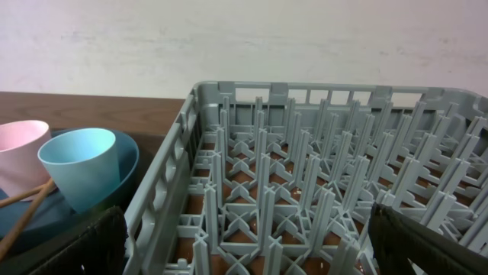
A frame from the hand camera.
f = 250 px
**Question:** Would tapping the pink cup from the left move it closer to the middle of the image?
**Answer:** yes

**Question:** If this photo were rotated 180 degrees, would the pink cup end up right of centre?
**Answer:** yes

